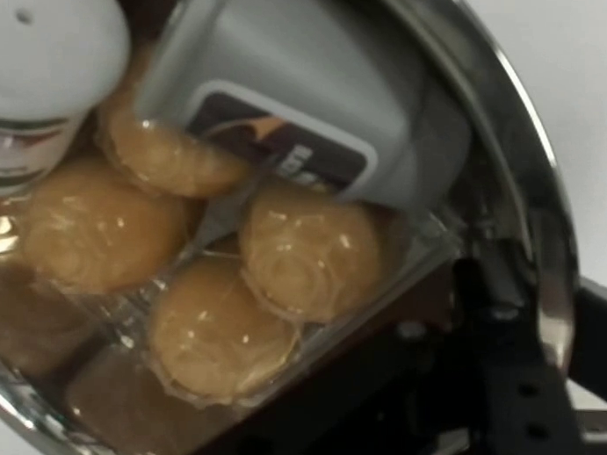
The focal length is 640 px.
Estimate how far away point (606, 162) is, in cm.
32.8
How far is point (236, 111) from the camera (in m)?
0.138
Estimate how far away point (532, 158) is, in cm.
13.5
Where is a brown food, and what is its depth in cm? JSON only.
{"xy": [104, 233], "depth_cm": 18.3}
